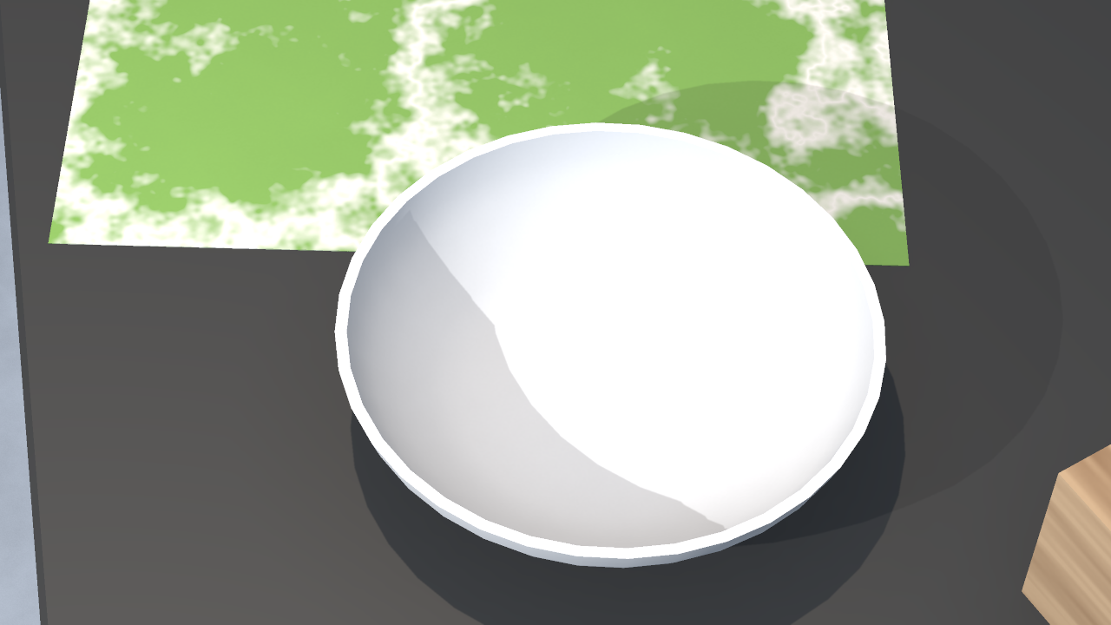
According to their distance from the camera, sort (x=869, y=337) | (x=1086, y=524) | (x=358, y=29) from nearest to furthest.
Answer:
(x=1086, y=524)
(x=869, y=337)
(x=358, y=29)

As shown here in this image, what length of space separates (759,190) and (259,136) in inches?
5.75

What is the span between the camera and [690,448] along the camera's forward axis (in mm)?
672

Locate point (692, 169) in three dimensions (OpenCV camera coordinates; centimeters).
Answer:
(3.7, -3.8, 70.1)

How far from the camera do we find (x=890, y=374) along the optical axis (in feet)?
2.28

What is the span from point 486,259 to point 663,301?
0.05m

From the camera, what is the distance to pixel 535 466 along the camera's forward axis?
66.7 cm

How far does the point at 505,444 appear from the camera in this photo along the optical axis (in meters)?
0.67

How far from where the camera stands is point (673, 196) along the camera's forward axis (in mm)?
705

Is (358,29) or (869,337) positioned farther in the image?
(358,29)

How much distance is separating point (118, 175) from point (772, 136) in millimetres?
185

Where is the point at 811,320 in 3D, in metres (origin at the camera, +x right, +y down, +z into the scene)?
(0.067, 0.002, 0.684)

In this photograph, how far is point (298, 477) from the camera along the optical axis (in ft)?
2.19

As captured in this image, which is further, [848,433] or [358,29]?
[358,29]

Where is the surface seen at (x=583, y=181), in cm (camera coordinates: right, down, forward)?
(0.8, -3.5, 70.5)

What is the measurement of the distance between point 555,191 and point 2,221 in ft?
4.09

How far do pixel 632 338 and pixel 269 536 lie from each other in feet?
0.36

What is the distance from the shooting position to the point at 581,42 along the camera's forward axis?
2.514ft

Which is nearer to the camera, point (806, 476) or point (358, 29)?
point (806, 476)

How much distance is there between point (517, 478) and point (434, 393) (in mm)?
33

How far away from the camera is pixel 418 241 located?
0.69m

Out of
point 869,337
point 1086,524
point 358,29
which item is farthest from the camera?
point 358,29

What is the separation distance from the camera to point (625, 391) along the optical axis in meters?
0.68
